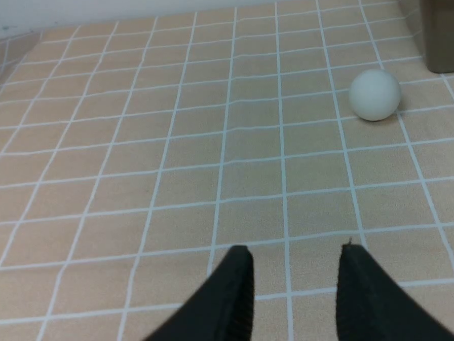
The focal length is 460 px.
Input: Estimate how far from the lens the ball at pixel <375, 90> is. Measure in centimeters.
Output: ~34.9 cm
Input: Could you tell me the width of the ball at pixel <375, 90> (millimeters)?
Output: ~40 mm
